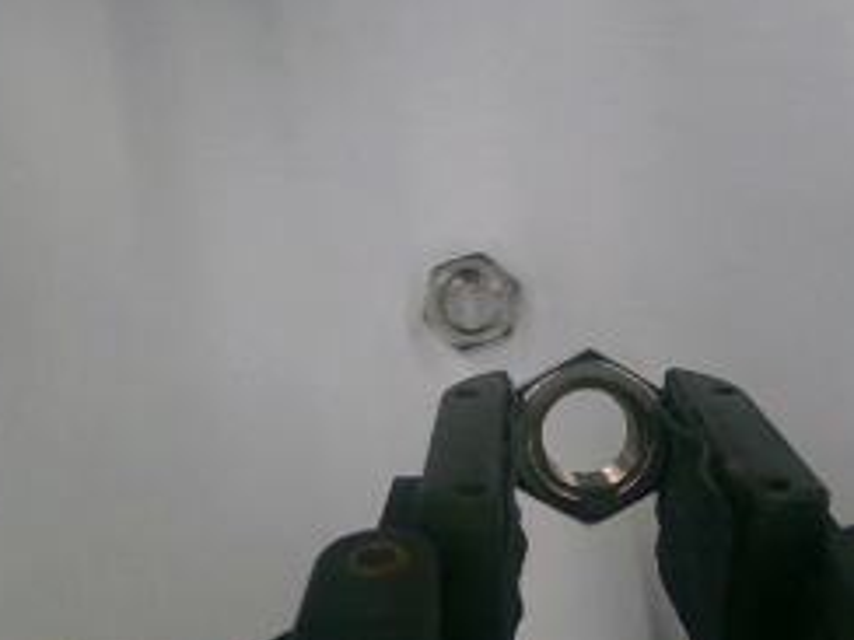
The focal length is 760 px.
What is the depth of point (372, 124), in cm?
18.1
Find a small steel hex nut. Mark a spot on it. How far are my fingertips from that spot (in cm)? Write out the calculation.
Where the fingertips would meet: pixel (579, 442), depth ~ 11.2 cm
Small steel hex nut: pixel (474, 306), depth ~ 18.0 cm
Ahead = object depth - fingertip depth = 18.0 - 11.2 = 6.8 cm
Right of the fingertips ~ -1.9 cm
Down from the fingertips ~ -2.7 cm
Total distance = sqrt(ahead**2 + right**2 + down**2) = sqrt(6.8**2 + (-1.9)**2 + (-2.7)**2) = 7.6 cm
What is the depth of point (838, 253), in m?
0.186
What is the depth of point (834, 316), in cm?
18.5
